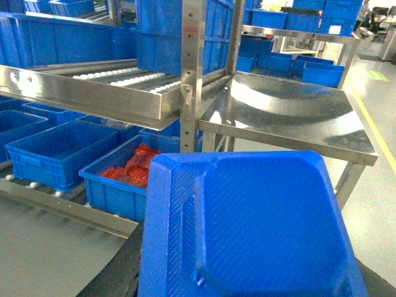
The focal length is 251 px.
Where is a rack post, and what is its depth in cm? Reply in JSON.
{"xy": [190, 75], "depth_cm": 73.1}
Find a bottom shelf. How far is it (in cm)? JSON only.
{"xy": [68, 207], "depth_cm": 107.0}
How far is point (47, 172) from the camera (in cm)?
109.7
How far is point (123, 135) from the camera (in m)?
1.46
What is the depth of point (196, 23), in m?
0.66
